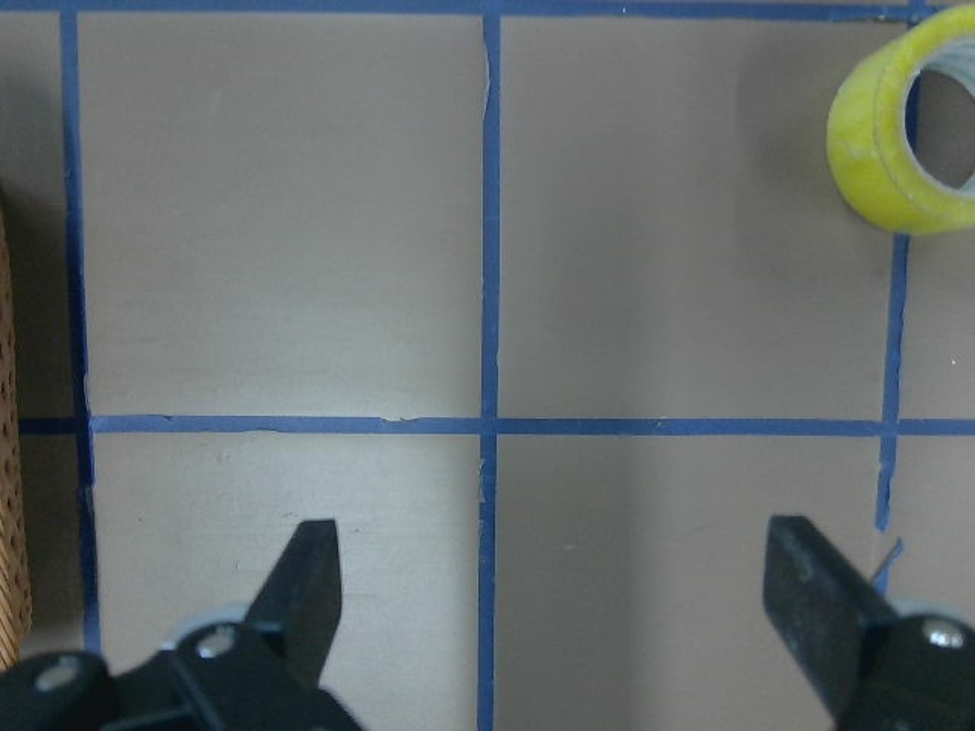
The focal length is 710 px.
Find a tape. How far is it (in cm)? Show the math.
Pixel: (881, 178)
Endpoints: (901, 38), (901, 230)
Size in pixels = 230 − 38 = 192 px
Actual size ≈ 10.0 cm
Depth = focal length × actual size ÷ size in pixels = 710 × 10.0 ÷ 192 = 37.0 cm
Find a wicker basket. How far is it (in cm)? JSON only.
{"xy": [15, 587], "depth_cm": 38.7}
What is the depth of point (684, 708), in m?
0.44
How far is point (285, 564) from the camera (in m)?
0.12
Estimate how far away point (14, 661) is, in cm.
36.8
